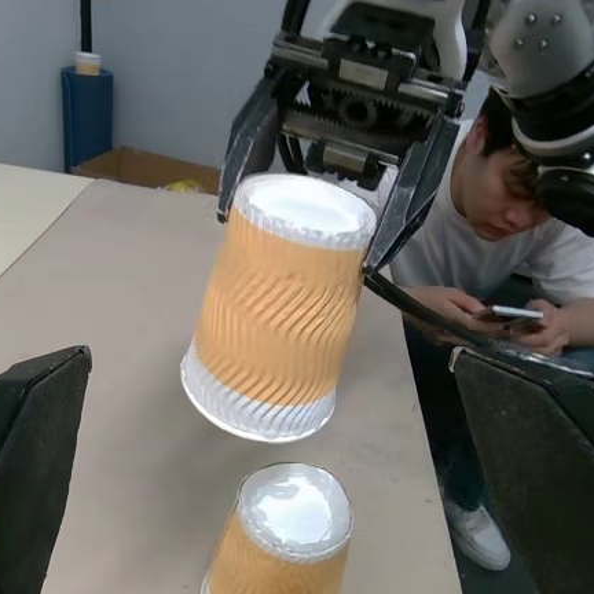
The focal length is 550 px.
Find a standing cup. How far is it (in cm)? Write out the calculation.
Location: (278, 543)
Endpoints: (219, 546), (343, 570)
Span in pixels = sqrt((343 - 219)^2 + (570 - 546)^2) = 126 px
Physical span: about 5.5 cm
Distance from the camera = focal length * physical span / span in pixels = 550 * 5.5 / 126 = 24.0 cm
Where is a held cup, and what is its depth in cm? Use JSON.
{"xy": [275, 307], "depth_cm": 19.9}
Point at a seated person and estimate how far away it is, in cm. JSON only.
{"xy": [501, 260], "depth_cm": 95.1}
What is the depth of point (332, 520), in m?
0.23
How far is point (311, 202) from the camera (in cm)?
19.6
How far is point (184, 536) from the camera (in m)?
0.30
